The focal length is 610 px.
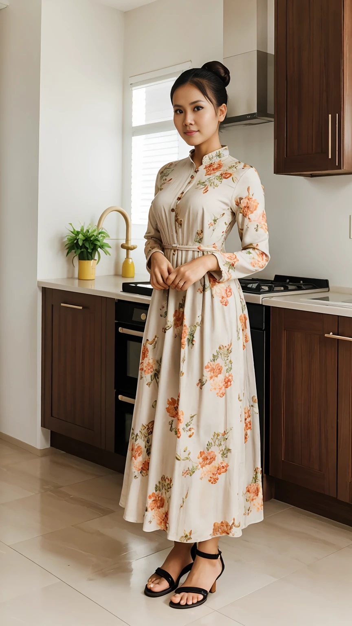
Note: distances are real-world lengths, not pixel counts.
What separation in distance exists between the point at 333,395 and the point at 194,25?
6.93 ft

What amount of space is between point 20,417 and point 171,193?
2.03 metres

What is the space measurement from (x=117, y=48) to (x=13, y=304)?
1636 millimetres

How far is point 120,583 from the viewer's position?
202 centimetres

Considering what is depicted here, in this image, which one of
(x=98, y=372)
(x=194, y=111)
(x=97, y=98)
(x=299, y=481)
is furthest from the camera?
(x=97, y=98)

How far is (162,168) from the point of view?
2055 millimetres

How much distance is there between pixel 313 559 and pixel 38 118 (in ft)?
8.16

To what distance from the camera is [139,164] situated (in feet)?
12.0

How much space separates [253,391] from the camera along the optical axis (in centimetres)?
201

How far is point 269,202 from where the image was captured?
9.67 feet

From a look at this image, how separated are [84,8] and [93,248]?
1339mm

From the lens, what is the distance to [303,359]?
7.77ft

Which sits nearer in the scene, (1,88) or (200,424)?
(200,424)

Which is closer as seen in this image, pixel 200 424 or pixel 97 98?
pixel 200 424

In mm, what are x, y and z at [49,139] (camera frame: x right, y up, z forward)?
(-677, 928, 3268)

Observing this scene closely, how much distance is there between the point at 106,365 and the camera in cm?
296

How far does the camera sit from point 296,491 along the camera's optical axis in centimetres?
261

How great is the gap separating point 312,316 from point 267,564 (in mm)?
908

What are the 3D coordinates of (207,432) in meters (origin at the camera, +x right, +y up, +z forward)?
(0.09, -0.36, 1.83)

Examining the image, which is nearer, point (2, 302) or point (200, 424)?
point (200, 424)

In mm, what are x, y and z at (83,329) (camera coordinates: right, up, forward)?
(-463, -81, 3070)

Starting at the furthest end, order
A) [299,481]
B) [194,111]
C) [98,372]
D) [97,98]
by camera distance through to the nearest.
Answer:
[97,98], [98,372], [299,481], [194,111]

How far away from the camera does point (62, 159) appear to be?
335 centimetres
